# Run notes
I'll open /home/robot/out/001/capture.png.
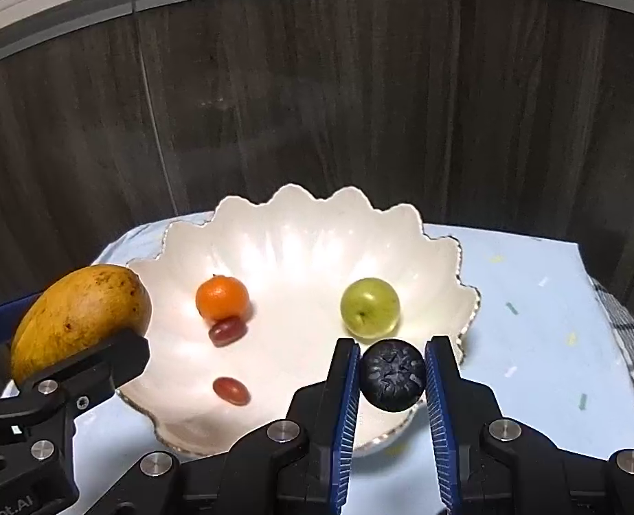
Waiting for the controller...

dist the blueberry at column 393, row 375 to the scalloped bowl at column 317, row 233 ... 0.317m.
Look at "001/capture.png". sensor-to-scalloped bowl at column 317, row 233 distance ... 0.416m.
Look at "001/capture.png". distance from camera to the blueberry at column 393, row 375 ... 0.104m.
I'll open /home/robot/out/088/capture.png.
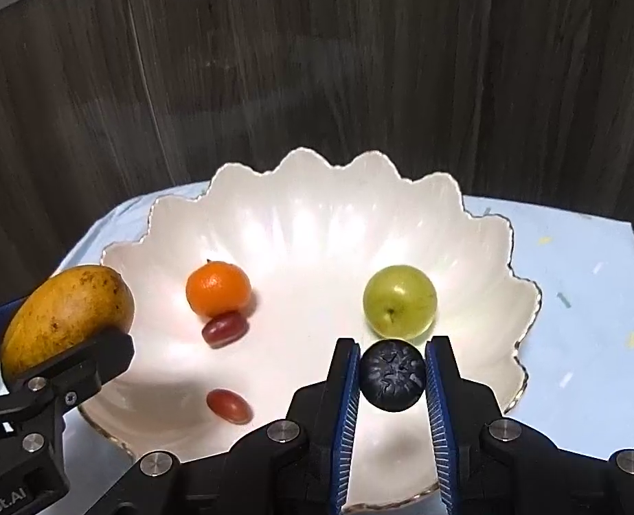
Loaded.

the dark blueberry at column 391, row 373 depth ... 0.105m.
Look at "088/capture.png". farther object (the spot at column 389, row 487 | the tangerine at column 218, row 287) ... The tangerine at column 218, row 287.
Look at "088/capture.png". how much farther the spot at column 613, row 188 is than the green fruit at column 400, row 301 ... 0.110m.
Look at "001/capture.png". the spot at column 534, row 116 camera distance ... 0.445m.
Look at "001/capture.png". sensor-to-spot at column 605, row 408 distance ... 0.249m.
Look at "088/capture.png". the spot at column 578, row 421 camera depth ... 0.211m.
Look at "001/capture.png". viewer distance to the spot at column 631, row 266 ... 0.359m.
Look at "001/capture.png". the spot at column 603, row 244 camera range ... 0.394m.
